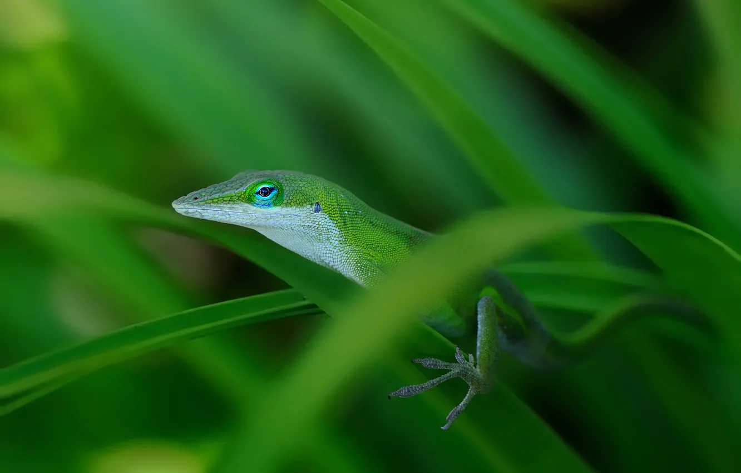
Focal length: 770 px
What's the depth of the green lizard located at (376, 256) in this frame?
8.8 cm
